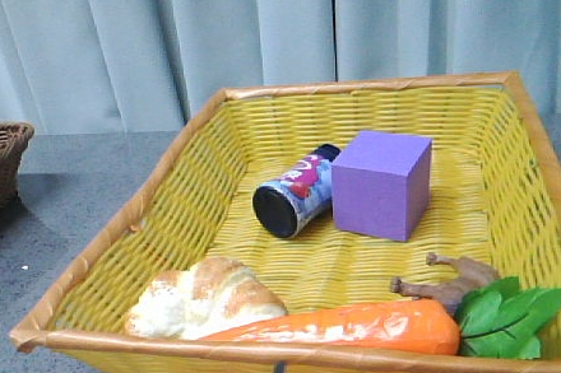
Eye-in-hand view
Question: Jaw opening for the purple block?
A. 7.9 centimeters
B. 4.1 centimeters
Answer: A.

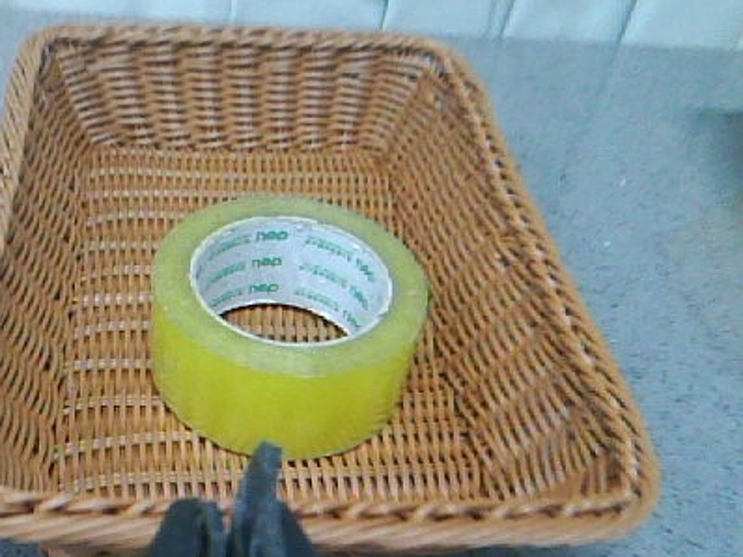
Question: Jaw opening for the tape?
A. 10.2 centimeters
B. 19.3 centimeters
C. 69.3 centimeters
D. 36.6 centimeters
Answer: A.

